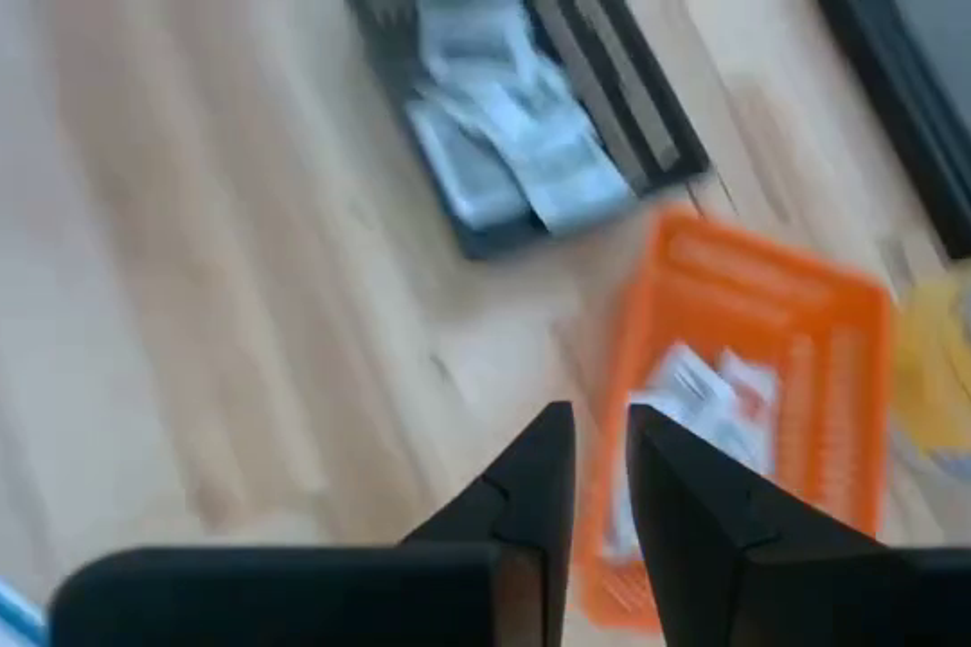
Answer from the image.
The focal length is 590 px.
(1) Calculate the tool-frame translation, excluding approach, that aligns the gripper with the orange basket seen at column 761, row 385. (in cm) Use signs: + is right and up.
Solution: 9.2, -6.7
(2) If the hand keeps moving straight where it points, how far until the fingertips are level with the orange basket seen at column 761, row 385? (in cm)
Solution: 15.2
